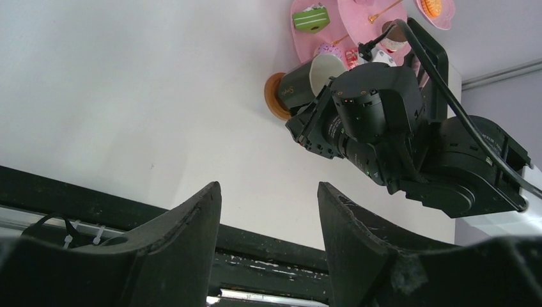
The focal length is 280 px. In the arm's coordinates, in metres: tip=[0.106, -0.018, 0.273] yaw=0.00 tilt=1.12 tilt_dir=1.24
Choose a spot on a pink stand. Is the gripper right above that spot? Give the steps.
Pink stand: pixel (349, 14)
Going straight down, the gripper lands at: (161, 191)
Offset right in the picture ≈ 0.273 m
Offset up in the picture ≈ 0.302 m
Picture right, in the arm's axes = (cos(yaw), sin(yaw)) = (cos(0.00), sin(0.00)) = (1.000, 0.000)
Picture up, in the arm's axes = (-sin(yaw), cos(yaw)) = (0.000, 1.000)
Move = offset right * picture right + offset up * picture up = 0.273 * (1.000, 0.000) + 0.302 * (0.000, 1.000) = (0.273, 0.302) m
New position = tip + move = (0.106, -0.018) + (0.273, 0.302) = (0.379, 0.284) m
Length of the move = sqrt(0.273^2 + 0.302^2) = 0.407 m
Lined up (within 0.02 m)? 0.407 >= 0.02, so no
